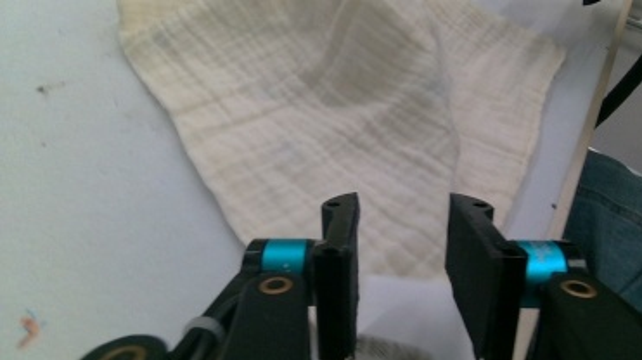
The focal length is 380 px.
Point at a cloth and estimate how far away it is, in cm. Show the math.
Pixel: (329, 97)
Edges: (182, 138), (535, 138)
Apparent size = 535 − 182 = 353 px
Physical size ≈ 19.7 cm
Distance from the camera = focal length × physical size ÷ apparent size = 380 × 19.7 ÷ 353 = 21.2 cm
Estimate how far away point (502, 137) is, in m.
0.220
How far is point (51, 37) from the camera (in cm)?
22.5
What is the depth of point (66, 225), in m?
0.152
